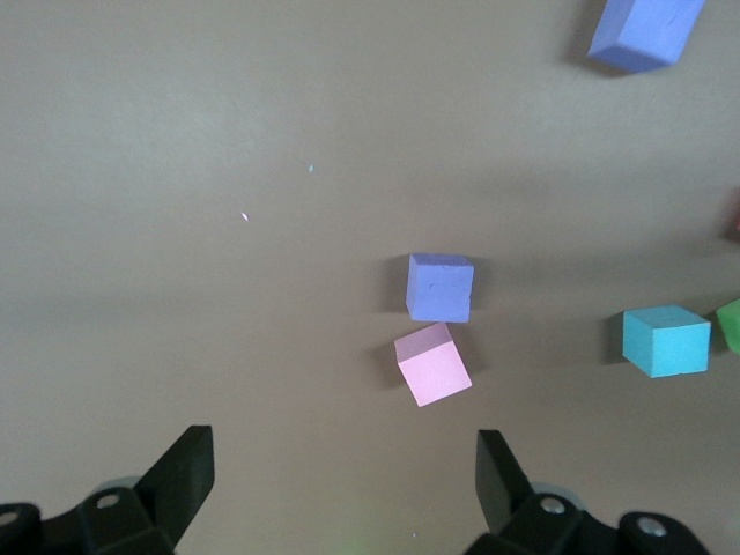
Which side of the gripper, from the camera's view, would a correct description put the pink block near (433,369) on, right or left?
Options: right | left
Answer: right
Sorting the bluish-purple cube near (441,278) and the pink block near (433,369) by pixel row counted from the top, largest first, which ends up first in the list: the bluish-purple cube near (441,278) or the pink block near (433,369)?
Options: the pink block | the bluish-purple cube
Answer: the pink block
